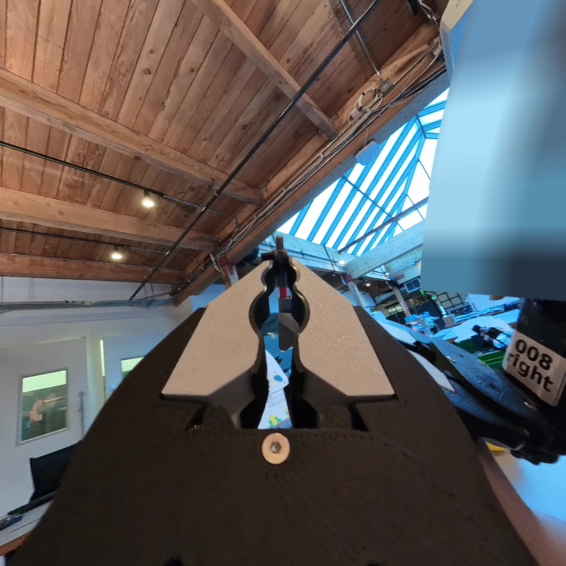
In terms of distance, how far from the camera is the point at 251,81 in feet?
7.070

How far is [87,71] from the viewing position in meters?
1.769

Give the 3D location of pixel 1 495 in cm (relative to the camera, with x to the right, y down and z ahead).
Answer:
(-315.4, 237.9, 265.6)

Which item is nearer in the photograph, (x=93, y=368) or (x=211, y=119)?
(x=211, y=119)

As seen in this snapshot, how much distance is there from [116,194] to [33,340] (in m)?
2.506

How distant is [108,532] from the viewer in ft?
0.131

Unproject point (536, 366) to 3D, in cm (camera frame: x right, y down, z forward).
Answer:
(15.4, 5.1, 14.5)

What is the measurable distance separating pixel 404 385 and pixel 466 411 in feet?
0.255

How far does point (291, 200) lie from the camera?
310.6cm

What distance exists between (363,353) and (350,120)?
10.408ft

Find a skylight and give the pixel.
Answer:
(367, 199)

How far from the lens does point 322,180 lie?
111.84 inches

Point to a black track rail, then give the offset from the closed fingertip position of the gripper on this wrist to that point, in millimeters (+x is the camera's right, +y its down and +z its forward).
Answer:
[275,122], offset (-64, -1409, 1957)

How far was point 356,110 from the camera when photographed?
2.522 metres

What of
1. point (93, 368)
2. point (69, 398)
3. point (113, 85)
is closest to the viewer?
point (113, 85)

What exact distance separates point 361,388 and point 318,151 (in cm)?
326.2

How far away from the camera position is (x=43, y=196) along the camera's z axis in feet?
8.341

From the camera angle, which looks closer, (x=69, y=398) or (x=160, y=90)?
(x=160, y=90)

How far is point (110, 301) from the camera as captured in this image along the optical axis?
13.138ft
